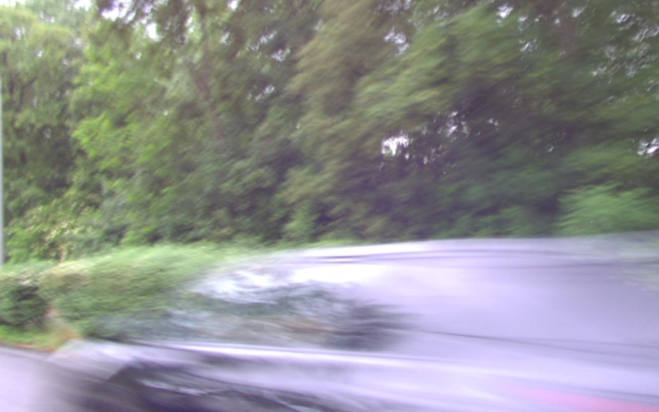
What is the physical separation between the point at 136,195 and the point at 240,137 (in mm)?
4161

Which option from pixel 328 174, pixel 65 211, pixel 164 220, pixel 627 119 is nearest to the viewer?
pixel 627 119

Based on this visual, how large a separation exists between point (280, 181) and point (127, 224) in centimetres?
828

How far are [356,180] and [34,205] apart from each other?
24.2 metres

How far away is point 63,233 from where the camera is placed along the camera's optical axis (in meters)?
30.8

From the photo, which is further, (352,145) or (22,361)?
(352,145)

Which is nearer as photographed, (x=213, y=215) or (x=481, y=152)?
(x=481, y=152)

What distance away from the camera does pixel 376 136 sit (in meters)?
15.7

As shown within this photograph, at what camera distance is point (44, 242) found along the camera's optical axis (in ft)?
103

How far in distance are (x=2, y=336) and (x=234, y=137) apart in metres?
9.07

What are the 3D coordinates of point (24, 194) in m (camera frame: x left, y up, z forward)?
(15.77, 0.49, 35.16)

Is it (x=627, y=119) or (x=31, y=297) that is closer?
(x=627, y=119)

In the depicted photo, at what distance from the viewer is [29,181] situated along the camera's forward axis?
36.3m

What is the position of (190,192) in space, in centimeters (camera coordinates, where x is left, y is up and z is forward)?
(557, 51, 2657)

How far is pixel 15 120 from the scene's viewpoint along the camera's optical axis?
36.0 meters

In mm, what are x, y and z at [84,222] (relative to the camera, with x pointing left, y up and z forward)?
(10127, -730, 27718)

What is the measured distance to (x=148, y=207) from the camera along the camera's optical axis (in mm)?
26075

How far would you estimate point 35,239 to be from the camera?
3227 centimetres

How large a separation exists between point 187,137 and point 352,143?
427 inches

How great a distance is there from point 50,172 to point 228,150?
1925 cm

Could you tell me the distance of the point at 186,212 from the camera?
22940mm

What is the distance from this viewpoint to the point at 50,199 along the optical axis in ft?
125

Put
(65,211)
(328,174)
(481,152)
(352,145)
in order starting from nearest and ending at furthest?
(352,145) → (481,152) → (328,174) → (65,211)
